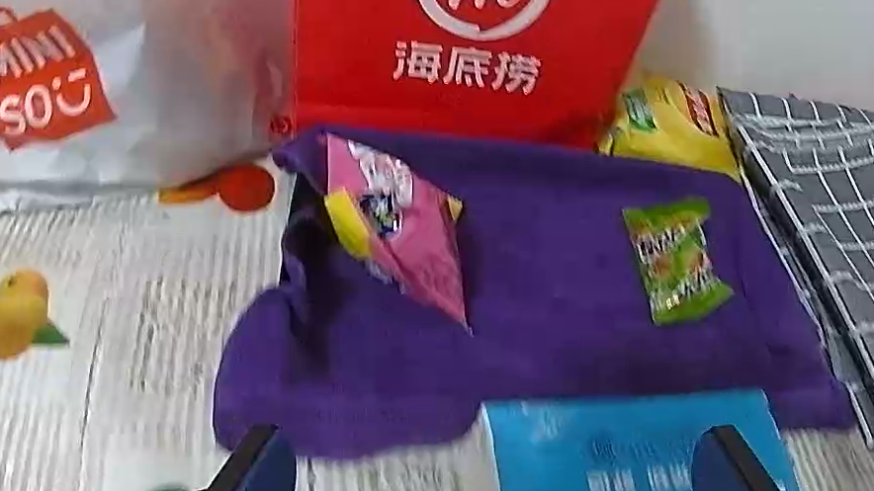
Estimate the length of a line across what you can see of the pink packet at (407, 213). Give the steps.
True span ~ 5.5 cm
Edge pixels: (370, 266), (430, 183)
Span in the image = sqrt((430 - 370)**2 + (266 - 183)**2) = 102 px
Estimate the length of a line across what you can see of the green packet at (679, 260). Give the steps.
True span ~ 8.0 cm
Edge pixels: (664, 205), (696, 321)
Span in the image = sqrt((696 - 664)**2 + (321 - 205)**2) = 120 px
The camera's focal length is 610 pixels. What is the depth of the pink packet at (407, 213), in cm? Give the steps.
Depth = focal length * true span / span in the image = 610 * 5.5 / 102 = 32.9 cm
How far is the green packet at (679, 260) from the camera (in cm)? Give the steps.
Depth = focal length * true span / span in the image = 610 * 8.0 / 120 = 40.7 cm
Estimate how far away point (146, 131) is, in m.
0.320
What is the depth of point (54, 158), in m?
0.303
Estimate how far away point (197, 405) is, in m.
0.284
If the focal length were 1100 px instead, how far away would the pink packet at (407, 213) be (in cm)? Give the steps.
Depth = focal length * true span / span in the image = 1100 * 5.5 / 102 = 59.3 cm
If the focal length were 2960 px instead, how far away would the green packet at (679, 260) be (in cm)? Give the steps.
Depth = focal length * true span / span in the image = 2960 * 8.0 / 120 = 197.3 cm
